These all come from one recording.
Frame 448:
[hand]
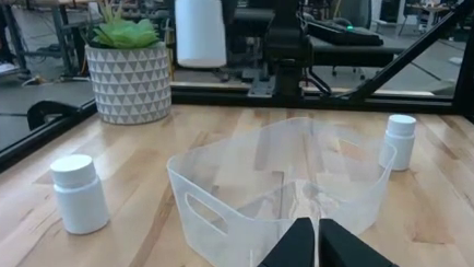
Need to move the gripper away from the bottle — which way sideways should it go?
right
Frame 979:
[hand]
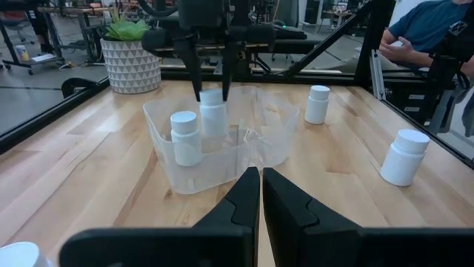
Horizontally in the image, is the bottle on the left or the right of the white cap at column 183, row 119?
right
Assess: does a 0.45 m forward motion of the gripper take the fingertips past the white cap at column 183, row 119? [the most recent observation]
yep
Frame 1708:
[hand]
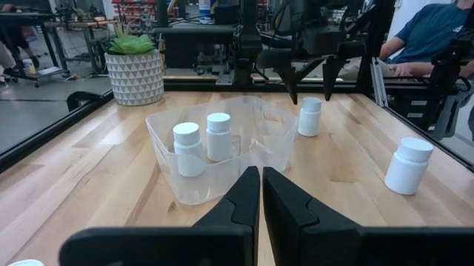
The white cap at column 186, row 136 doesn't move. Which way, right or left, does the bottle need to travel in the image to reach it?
left
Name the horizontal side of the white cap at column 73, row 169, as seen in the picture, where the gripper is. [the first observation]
right
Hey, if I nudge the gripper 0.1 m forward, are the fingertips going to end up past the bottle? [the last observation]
nope
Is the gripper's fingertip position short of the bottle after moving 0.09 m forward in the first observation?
yep
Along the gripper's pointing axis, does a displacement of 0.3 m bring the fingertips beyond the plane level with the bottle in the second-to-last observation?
yep
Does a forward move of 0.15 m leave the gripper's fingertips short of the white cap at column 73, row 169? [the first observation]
yep
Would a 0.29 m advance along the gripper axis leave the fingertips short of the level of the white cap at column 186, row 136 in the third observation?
nope
